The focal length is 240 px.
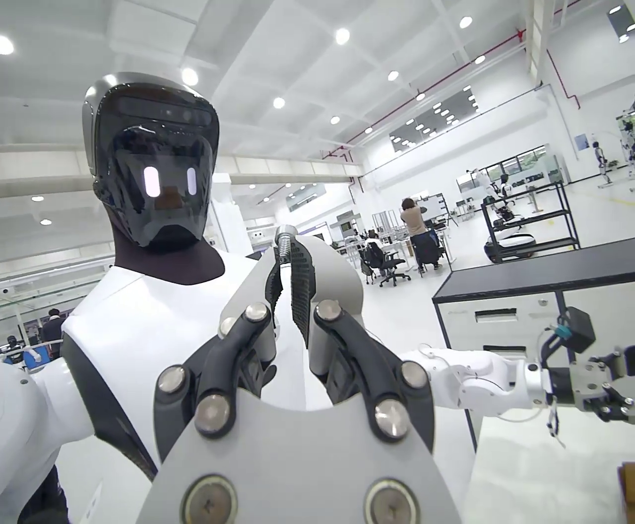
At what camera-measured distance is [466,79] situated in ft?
17.52

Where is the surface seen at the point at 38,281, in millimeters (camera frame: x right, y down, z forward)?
(-5387, 577, 4539)

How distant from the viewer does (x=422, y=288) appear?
4.00m

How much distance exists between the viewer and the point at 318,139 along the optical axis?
6.32m

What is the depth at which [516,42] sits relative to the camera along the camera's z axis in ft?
14.74

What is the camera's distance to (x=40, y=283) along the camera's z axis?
14.986ft

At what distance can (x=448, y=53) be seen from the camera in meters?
4.55

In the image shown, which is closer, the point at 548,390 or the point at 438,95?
the point at 548,390

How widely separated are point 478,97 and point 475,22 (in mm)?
2057

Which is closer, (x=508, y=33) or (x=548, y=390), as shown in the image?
(x=548, y=390)

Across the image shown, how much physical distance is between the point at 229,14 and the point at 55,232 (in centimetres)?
531.0

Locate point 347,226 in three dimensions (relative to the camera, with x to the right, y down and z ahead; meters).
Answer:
(1.197, -0.778, 7.056)

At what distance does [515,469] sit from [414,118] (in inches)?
311.47

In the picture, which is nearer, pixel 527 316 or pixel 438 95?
pixel 527 316

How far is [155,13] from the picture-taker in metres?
2.50

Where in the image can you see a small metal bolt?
(284, 242)

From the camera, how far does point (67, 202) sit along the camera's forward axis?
425.8 centimetres

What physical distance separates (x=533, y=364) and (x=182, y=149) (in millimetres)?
631
